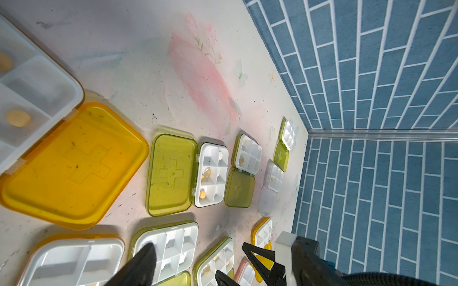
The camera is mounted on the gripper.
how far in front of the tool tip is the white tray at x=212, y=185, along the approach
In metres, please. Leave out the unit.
0.148
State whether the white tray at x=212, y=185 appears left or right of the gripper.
left
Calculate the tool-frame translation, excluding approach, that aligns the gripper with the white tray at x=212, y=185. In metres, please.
left by 0.019, down by 0.073
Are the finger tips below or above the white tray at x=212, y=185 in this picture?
below
